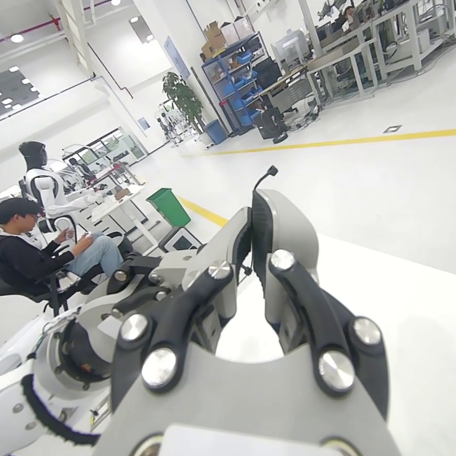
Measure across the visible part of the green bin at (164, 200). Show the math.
Real size ≈ 49.1 cm
Opposite edges: (156, 191), (186, 224)
Size in pixels = √((186 − 156)² + (224 − 191)²) = 45 px
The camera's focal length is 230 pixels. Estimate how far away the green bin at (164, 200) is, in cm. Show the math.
Depth = focal length × real size ÷ size in pixels = 230 × 49.1 ÷ 45 = 251.0 cm
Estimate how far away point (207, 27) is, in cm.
459.0
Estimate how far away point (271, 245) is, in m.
0.100
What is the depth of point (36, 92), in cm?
579.8
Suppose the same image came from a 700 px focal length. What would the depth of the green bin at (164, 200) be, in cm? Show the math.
Depth = focal length × real size ÷ size in pixels = 700 × 49.1 ÷ 45 = 763.8 cm
